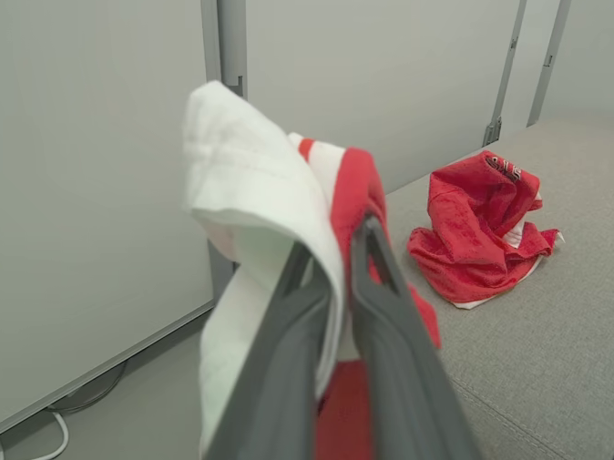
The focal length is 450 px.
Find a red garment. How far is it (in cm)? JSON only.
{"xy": [475, 257], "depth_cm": 46.3}
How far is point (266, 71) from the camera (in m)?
0.748
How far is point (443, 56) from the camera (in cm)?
113.8
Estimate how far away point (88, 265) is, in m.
0.633
